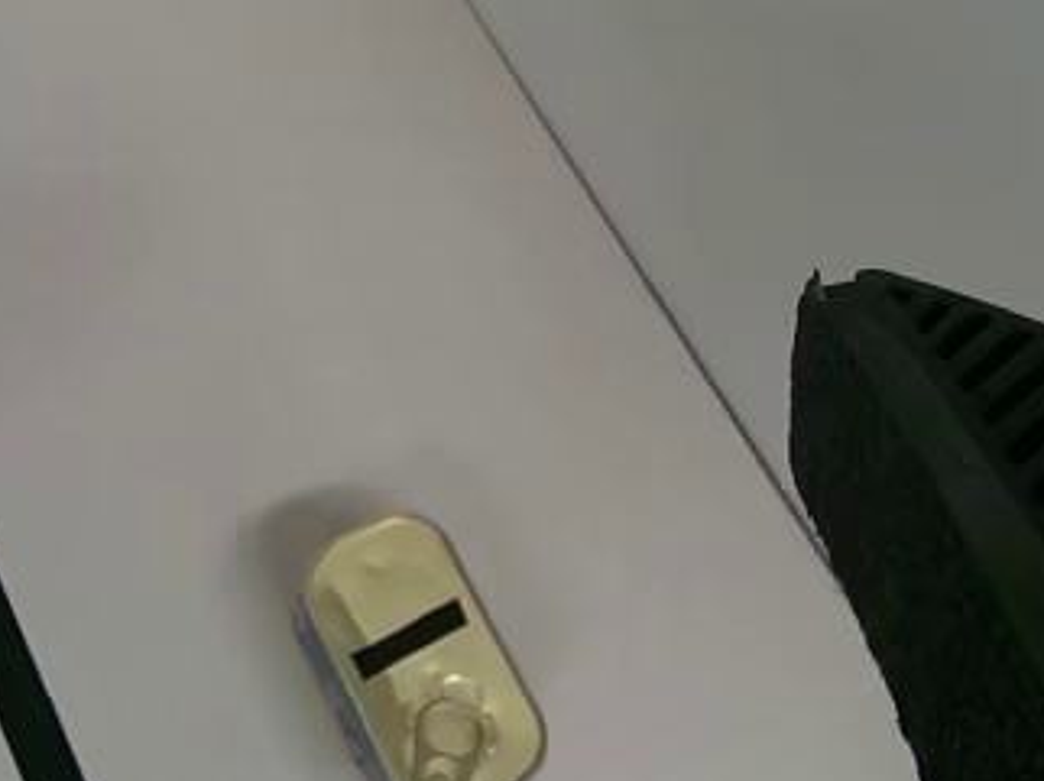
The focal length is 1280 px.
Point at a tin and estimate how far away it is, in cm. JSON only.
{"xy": [419, 669], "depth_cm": 43.4}
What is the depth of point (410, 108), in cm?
60.6
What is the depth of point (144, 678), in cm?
45.3
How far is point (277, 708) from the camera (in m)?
0.459
